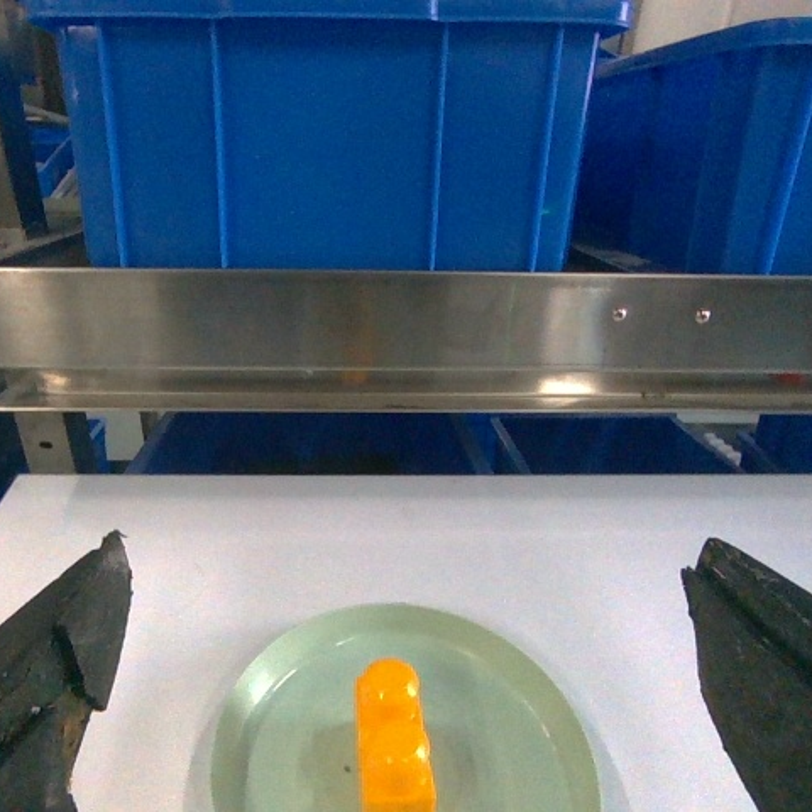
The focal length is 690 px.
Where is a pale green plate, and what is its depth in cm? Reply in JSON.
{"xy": [281, 713], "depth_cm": 35.6}
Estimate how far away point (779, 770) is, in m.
0.09
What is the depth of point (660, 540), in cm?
48.7
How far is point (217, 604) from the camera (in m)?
0.43
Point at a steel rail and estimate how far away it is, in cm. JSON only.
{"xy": [415, 339], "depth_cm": 44.7}
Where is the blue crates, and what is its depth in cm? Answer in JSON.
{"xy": [322, 142], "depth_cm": 40.7}
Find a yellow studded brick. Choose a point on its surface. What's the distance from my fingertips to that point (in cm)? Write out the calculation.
Where the fingertips would meet: pixel (402, 580), depth ≈ 10.0 cm
Yellow studded brick: pixel (396, 736), depth ≈ 29.5 cm
Forward = object depth - fingertip depth = 29.5 - 10.0 = 19.5 cm
Right of the fingertips ≈ 1.4 cm
Down from the fingertips ≈ 11.2 cm
Total distance = sqrt(forward^2 + right^2 + down^2) = sqrt(19.5^2 + 1.4^2 + 11.2^2) = 22.5 cm
